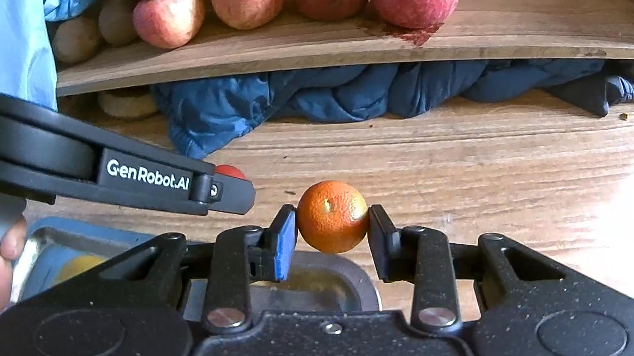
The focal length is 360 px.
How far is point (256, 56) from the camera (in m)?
0.268
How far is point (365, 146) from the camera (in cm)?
27.7
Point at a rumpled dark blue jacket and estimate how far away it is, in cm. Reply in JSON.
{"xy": [376, 95], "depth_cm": 28.8}
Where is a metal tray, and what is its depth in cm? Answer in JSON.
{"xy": [40, 248], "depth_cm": 22.2}
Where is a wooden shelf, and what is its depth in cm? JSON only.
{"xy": [520, 32], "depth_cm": 25.0}
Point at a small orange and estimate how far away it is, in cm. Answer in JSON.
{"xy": [333, 216], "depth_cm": 13.2}
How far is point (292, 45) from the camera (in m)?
0.272
